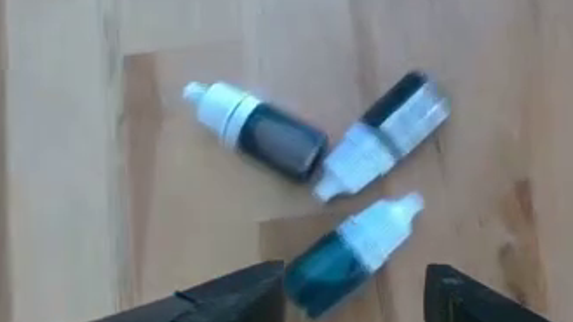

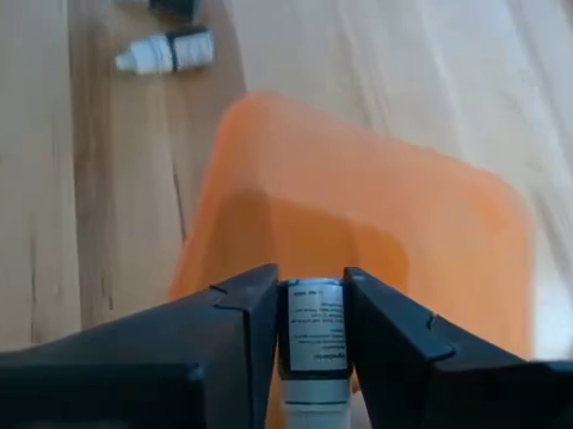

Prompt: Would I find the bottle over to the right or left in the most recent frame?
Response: left

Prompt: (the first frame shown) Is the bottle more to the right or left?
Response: right

